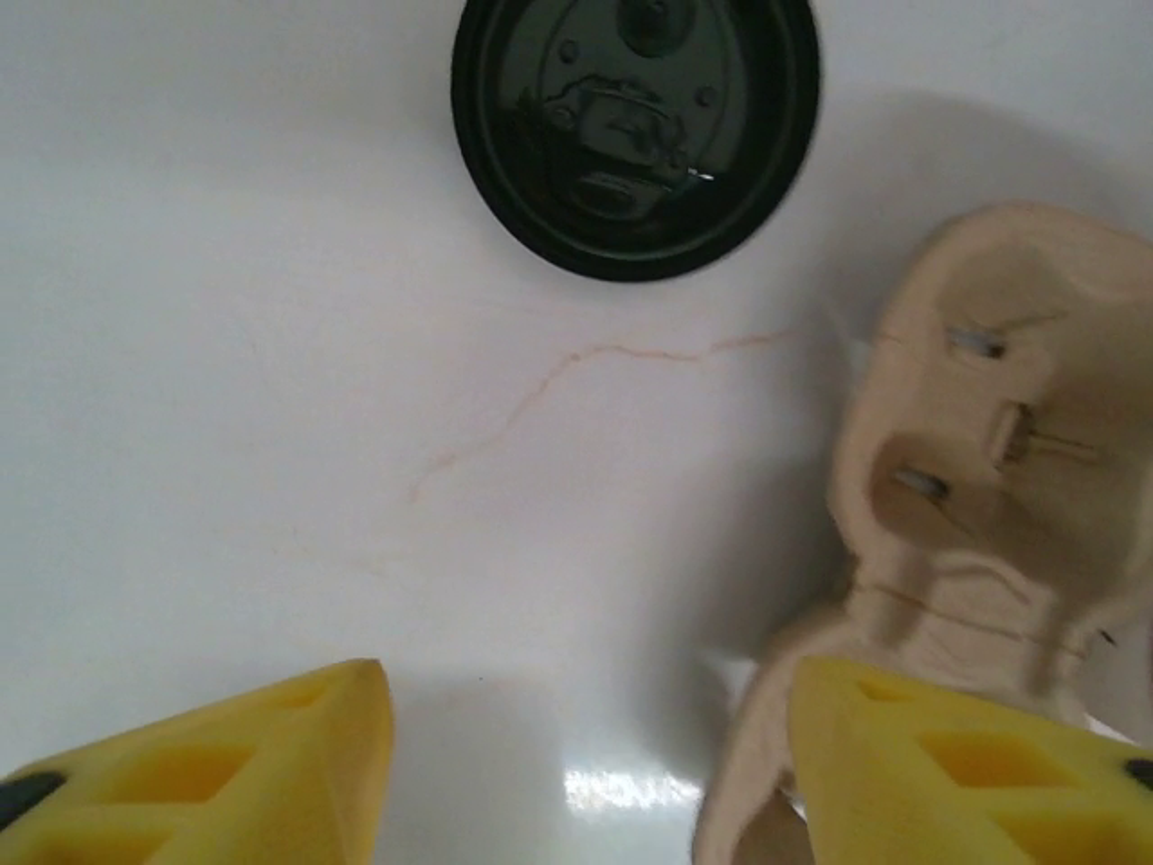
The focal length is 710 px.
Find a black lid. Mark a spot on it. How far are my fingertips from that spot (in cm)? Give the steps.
Where the fingertips would meet: at (589, 695), depth ≈ 9.4 cm
Black lid: at (635, 134), depth ≈ 18.4 cm
Forward = object depth - fingertip depth = 18.4 - 9.4 = 9.0 cm
Right of the fingertips ≈ 1.3 cm
Down from the fingertips ≈ -11.2 cm
Straight-line distance = √(forward² + right² + down²) = √(9.0² + 1.3² + (-11.2)²) = 14.4 cm
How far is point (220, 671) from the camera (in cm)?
20.8
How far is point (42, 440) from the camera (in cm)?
19.5
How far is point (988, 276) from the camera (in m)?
0.183
